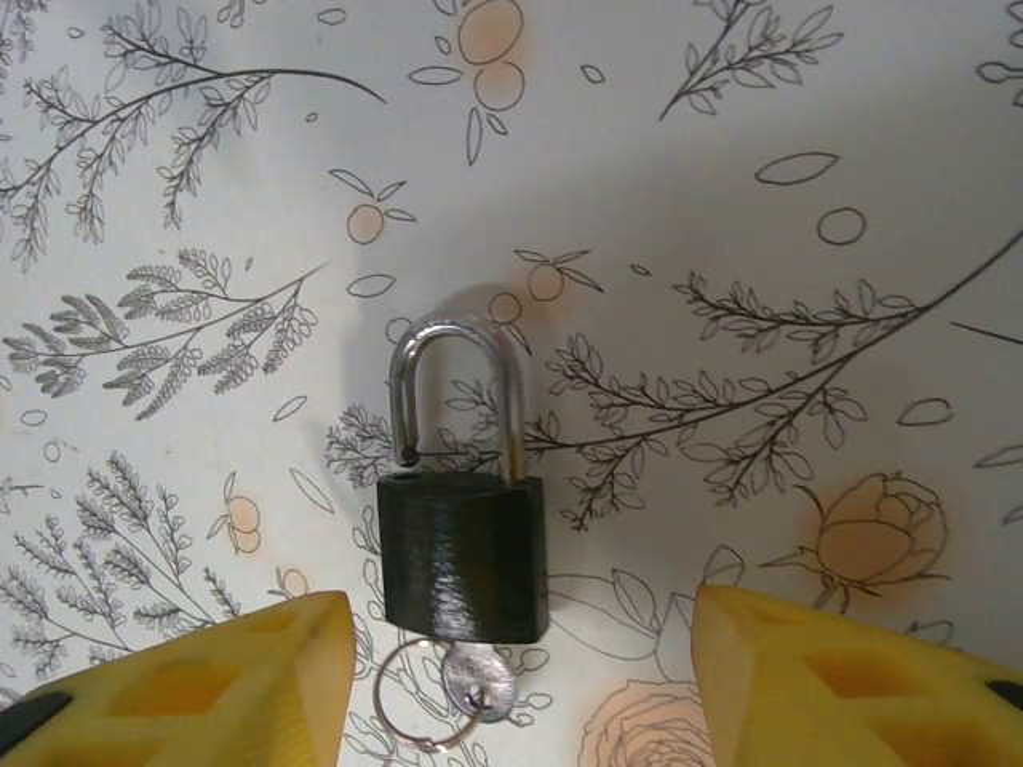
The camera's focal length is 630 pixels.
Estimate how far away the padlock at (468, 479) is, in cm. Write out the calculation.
Physical span ≈ 2.9 cm
Edges: (378, 484), (535, 476)
Span in pixels = √((535 − 378)² + (484 − 476)²) = 157 px
Distance from the camera = focal length × physical span / span in pixels = 630 × 2.9 / 157 = 11.6 cm
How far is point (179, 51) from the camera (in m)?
0.139
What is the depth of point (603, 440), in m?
0.110
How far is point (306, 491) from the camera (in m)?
0.137
